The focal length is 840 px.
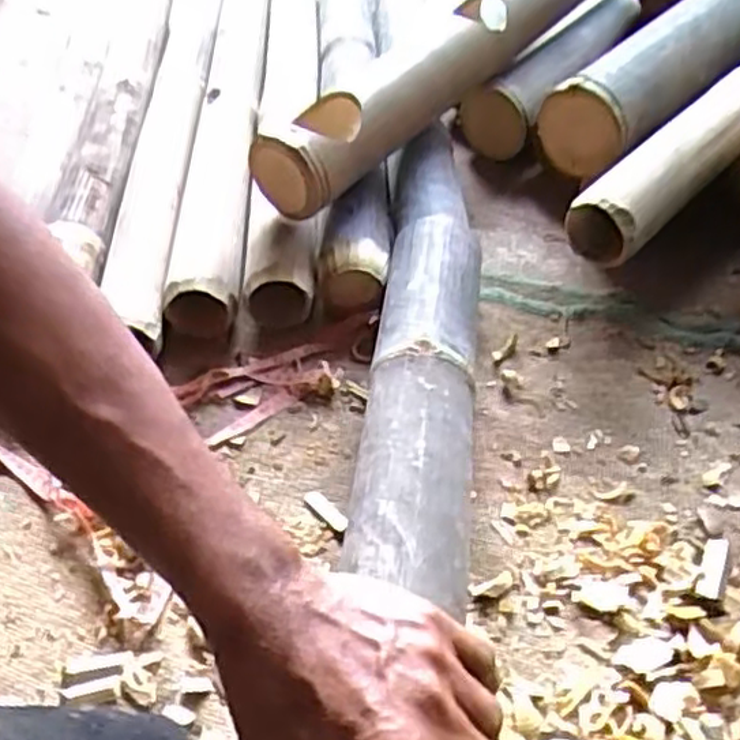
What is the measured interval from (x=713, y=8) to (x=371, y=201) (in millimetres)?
331

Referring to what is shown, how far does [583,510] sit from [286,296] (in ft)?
0.886

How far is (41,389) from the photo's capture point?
344 millimetres

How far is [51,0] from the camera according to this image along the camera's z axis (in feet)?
3.541

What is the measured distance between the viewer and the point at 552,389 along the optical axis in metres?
0.618

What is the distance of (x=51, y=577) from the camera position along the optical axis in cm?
54.8

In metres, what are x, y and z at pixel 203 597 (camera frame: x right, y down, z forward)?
(-0.072, 0.099, 0.363)

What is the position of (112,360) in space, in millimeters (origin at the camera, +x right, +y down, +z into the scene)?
(-111, -4, 357)

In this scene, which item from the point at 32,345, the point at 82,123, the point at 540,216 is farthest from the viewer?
the point at 82,123

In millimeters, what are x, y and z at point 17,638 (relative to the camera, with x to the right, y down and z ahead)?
(-221, 168, 521)

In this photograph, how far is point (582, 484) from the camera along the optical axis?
0.563m

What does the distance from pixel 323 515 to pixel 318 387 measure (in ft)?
0.357

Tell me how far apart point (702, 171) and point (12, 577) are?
558mm

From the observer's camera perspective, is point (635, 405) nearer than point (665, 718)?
No

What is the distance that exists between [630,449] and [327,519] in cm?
21.2

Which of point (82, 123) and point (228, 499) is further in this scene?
point (82, 123)

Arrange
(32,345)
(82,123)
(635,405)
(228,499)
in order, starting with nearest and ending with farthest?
(32,345) → (228,499) → (635,405) → (82,123)

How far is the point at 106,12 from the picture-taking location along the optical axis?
0.995m

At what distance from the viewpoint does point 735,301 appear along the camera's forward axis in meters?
0.662

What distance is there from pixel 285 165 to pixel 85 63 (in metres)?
0.384

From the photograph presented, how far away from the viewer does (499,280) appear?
694 millimetres

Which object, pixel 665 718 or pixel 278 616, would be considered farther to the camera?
pixel 665 718

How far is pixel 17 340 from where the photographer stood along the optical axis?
13.25 inches
